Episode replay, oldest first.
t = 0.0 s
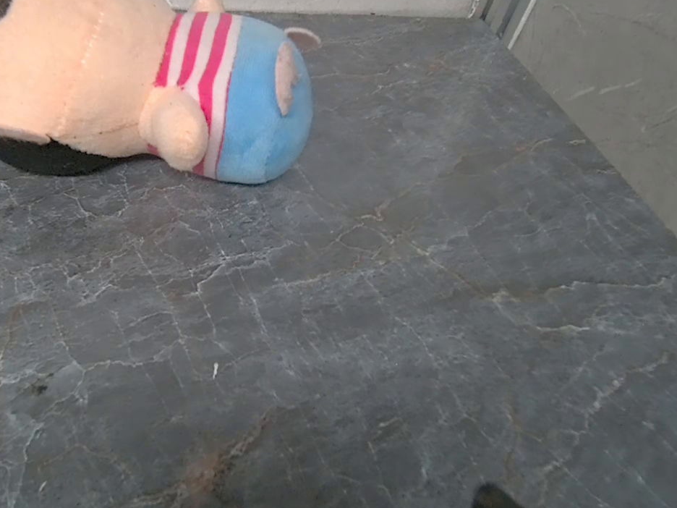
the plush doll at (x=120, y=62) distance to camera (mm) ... 186
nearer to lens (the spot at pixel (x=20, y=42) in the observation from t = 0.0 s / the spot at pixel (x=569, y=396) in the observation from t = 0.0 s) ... spot at pixel (x=20, y=42) in the observation from t = 0.0 s
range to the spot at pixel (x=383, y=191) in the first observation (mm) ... 280
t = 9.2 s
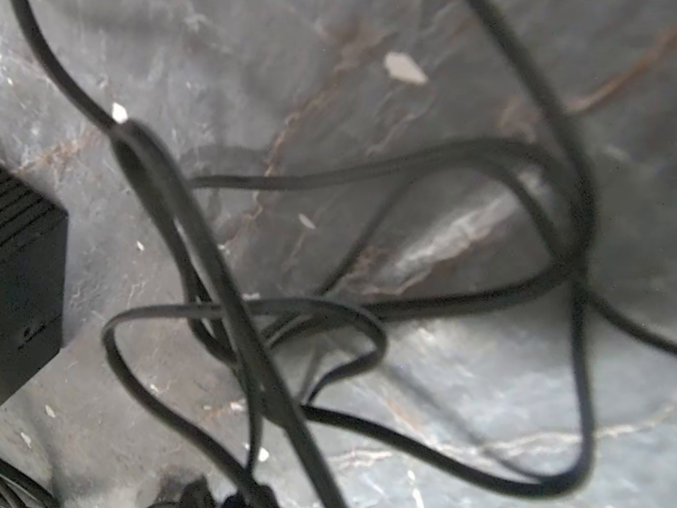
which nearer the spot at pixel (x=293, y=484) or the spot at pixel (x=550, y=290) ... spot at pixel (x=550, y=290)
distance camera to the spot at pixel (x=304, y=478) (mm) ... 141
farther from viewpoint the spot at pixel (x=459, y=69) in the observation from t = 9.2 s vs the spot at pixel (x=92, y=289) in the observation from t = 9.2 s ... spot at pixel (x=92, y=289) in the observation from t = 9.2 s
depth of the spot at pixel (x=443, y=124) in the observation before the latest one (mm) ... 334
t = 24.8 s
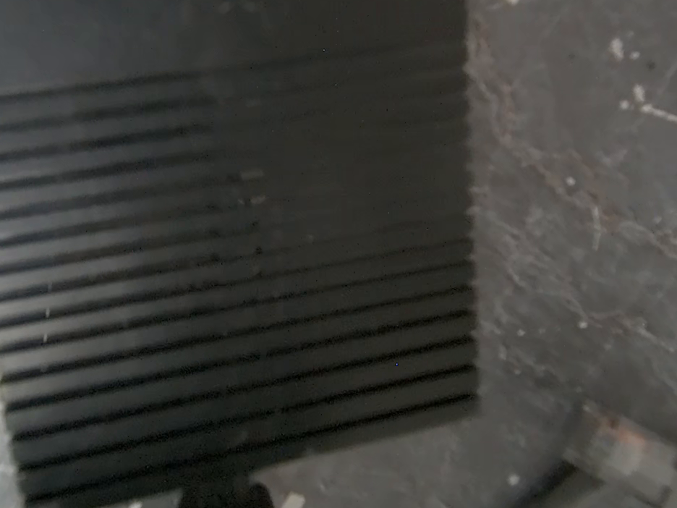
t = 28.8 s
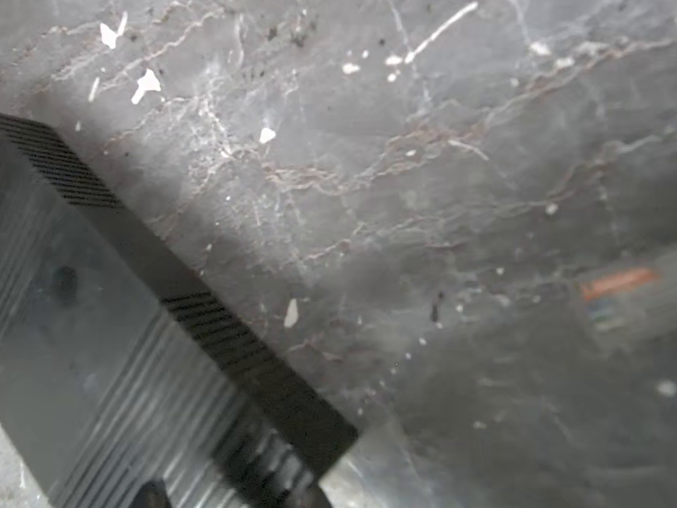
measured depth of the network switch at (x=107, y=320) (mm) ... 113
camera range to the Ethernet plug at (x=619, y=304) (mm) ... 93
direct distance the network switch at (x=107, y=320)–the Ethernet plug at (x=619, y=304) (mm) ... 104
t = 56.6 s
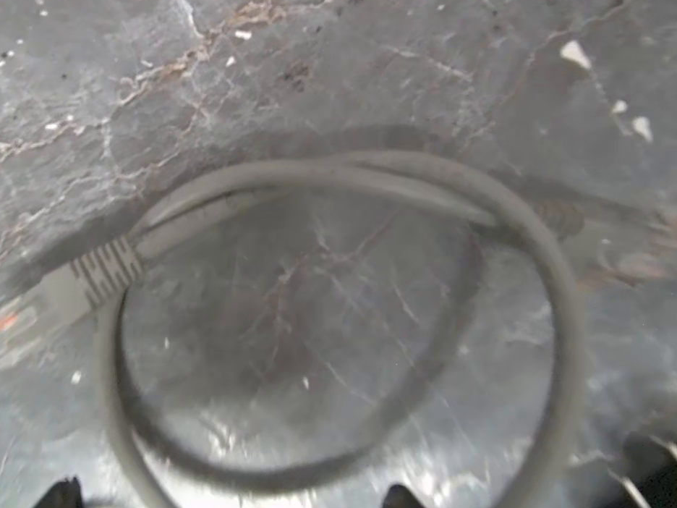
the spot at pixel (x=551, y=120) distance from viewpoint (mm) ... 139
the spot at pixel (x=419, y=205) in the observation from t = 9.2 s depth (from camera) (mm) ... 84
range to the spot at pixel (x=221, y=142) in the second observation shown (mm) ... 91
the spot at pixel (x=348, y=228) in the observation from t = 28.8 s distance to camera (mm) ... 124
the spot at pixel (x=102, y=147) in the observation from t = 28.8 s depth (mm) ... 147
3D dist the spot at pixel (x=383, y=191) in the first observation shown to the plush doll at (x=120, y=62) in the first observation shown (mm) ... 153
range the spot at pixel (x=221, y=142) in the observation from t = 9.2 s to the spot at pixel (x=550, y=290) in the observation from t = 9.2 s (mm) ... 60
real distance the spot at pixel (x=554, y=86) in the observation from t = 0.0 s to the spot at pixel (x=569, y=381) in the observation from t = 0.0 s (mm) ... 290
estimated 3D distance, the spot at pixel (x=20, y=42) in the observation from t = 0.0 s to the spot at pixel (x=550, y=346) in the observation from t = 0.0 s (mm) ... 254
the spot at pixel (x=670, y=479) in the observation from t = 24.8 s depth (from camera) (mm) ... 113
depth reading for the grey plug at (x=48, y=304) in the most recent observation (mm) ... 103
